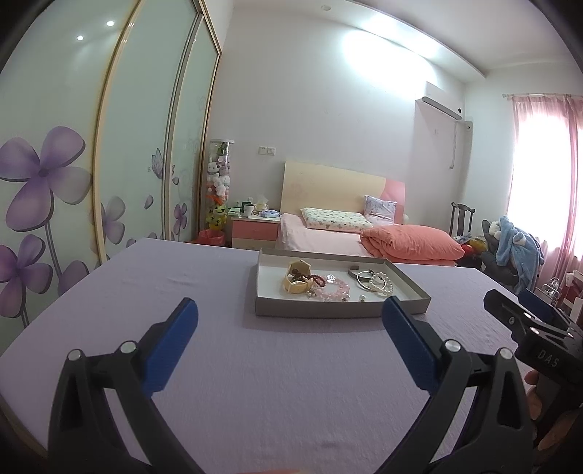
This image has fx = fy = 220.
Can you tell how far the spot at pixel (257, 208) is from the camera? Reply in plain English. That's 2.23 m.
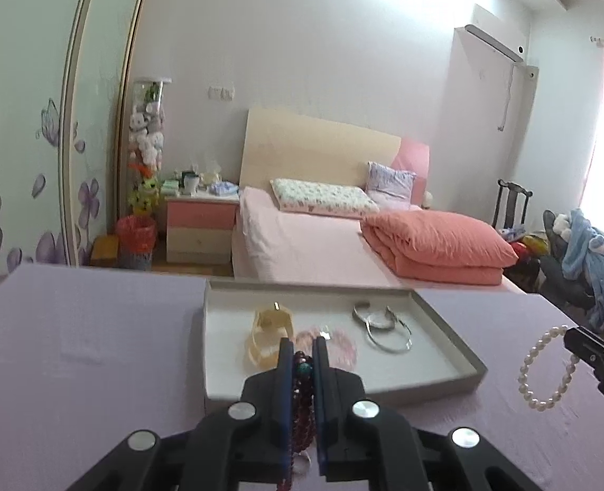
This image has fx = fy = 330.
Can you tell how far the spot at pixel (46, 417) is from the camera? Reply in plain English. That's 0.20 m.
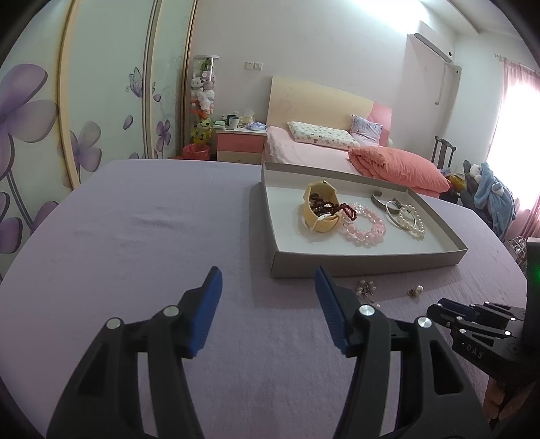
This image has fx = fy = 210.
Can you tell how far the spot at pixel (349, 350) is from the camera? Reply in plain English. That's 0.06 m.
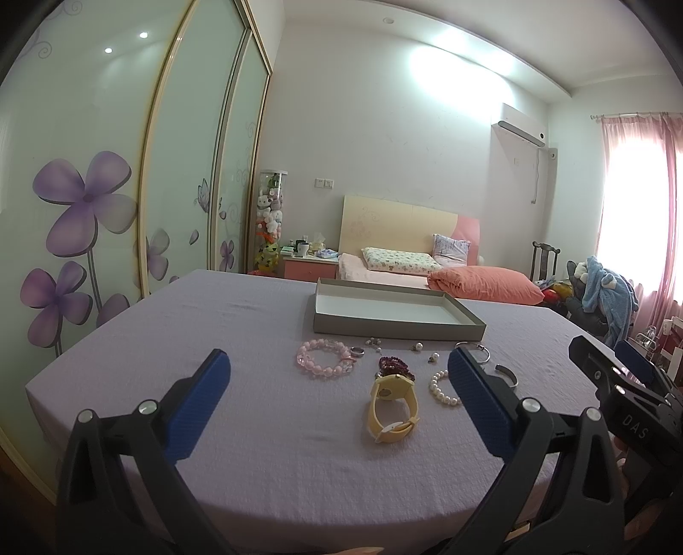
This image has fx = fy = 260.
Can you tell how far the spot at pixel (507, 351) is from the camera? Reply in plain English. That's 0.42 m.
